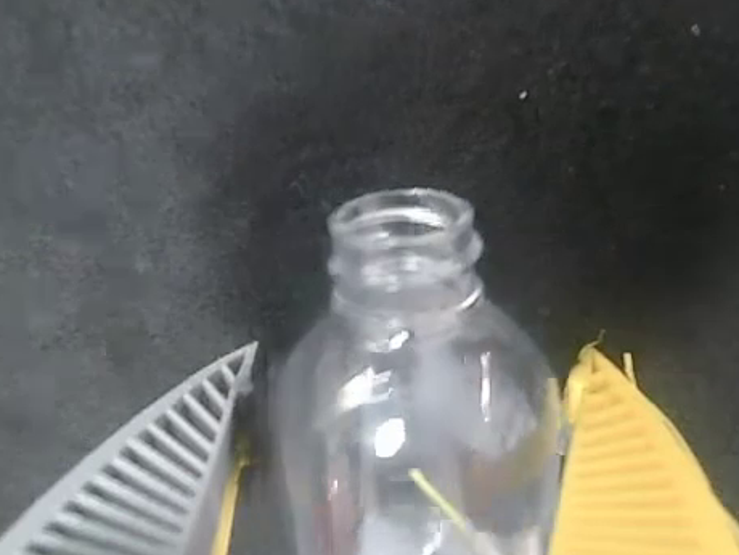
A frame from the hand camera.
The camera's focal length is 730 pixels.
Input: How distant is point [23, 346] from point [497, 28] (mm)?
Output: 95 millimeters
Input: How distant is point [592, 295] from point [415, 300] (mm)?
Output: 35 millimeters
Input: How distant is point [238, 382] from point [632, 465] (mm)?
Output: 58 millimeters
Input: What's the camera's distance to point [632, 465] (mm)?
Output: 99 millimeters
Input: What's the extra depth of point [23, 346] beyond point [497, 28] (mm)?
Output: 23 millimeters
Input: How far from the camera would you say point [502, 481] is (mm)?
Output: 102 millimeters
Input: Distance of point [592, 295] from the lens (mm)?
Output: 122 millimeters
